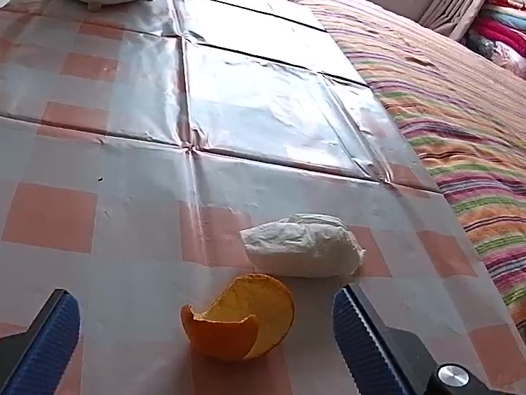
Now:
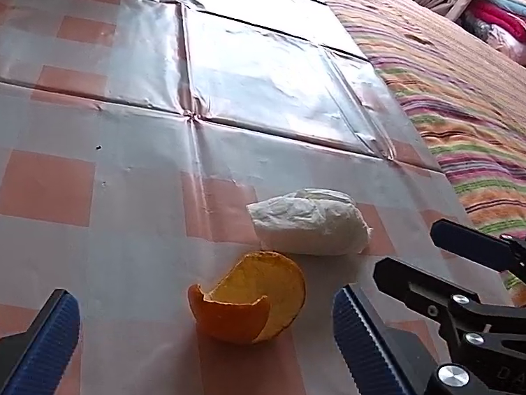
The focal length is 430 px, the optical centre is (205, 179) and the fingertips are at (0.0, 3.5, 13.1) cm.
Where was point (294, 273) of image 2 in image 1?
[283, 294]
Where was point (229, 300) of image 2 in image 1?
[218, 319]
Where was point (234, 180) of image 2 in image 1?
[230, 207]
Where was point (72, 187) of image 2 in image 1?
[75, 217]
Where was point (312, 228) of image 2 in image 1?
[302, 252]
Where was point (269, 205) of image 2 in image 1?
[261, 230]
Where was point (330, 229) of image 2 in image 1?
[319, 252]
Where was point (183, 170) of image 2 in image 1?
[181, 199]
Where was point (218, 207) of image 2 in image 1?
[214, 233]
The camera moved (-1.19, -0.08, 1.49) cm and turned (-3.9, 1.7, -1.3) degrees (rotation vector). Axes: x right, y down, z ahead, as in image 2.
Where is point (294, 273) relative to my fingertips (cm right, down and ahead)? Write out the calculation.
In image 1: (283, 294)
Lens distortion: small
Without the rotation = (283, 294) rotated by (3.9, -1.7, 1.3) degrees = (267, 264)
Disparity in x = 267 - 294 = -27 px
Pixels from centre = 267 - 205 = 62 px
Depth = (focal length · move right - pixels from centre · move ahead) / disparity = (430 · (-1.19) - 62 · 1.49) / (-27) = (-511.7 - 92.38) / (-27) = -604.08 / (-27) = 22.4 cm
Right of the camera ≈ 4.8 cm
Down from the camera ≈ 5.0 cm
Offset = (right, down, depth) - fingertips = (4.8, 5.0, 22.4) - (0.0, 3.5, 13.1) = (4.8, 1.5, 9.3) cm
If I closed now, would that point be between the fingertips? no
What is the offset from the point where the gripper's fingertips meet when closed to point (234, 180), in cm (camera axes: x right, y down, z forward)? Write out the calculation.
In image 1: (230, 207)
Lens distortion: small
Without the rotation = (230, 207) rotated by (3.9, -1.7, 1.3) degrees = (217, 178)
Disparity in x = 217 - 234 = -17 px
Pixels from centre = 217 - 205 = 12 px
Depth = (focal length · move right - pixels from centre · move ahead) / disparity = (430 · (-1.19) - 12 · 1.49) / (-17) = (-511.7 - 17.88) / (-17) = -529.58 / (-17) = 31.2 cm
Right of the camera = (x - centre x) · depth / focal length = (234 - 205) · 31.2 / 430 = 2.1 cm
Down from the camera = (y - centre y) · depth / focal length = (180 - 179) · 31.2 / 430 = 0.1 cm
Offset = (right, down, depth) - fingertips = (2.1, 0.1, 31.2) - (0.0, 3.5, 13.1) = (2.1, -3.4, 18.1) cm
If I closed now, would that point be between the fingertips? no
